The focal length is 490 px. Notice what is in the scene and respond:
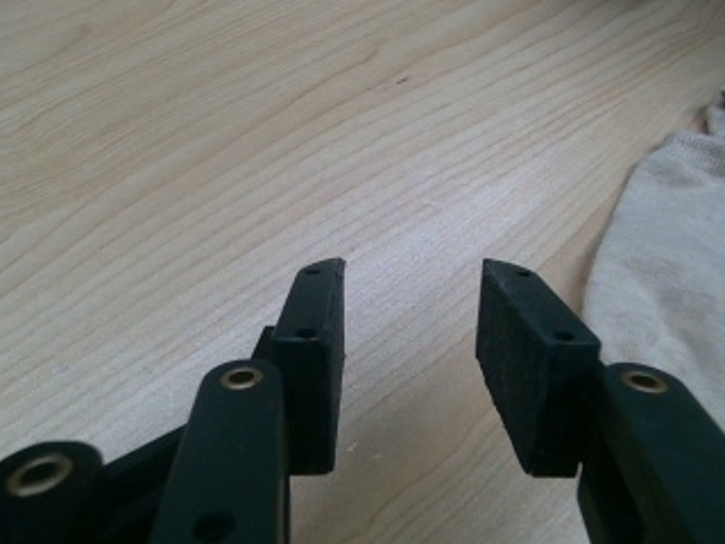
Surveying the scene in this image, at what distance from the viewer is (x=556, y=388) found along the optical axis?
7.3cm

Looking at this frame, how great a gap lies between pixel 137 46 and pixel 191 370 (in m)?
0.154

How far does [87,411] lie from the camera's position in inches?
5.36

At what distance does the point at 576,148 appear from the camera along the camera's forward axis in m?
0.184

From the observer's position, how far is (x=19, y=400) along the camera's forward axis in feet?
0.452

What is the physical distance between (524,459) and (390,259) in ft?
0.292

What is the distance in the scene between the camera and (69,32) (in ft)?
0.717

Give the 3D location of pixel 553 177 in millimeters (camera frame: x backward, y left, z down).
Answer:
(-177, -69, -34)

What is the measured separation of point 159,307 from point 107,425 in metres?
0.036

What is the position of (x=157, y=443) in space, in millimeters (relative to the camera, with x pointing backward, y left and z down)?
(-67, 28, 23)

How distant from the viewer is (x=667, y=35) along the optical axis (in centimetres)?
21.7

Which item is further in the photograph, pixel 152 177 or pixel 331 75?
pixel 331 75

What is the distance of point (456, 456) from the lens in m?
0.130

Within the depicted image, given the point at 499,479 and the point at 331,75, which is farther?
the point at 331,75

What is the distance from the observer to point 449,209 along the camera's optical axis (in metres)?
0.170

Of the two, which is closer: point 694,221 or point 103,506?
point 103,506

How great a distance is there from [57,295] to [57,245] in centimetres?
1.9

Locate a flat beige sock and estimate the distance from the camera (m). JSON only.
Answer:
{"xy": [723, 282], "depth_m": 0.154}
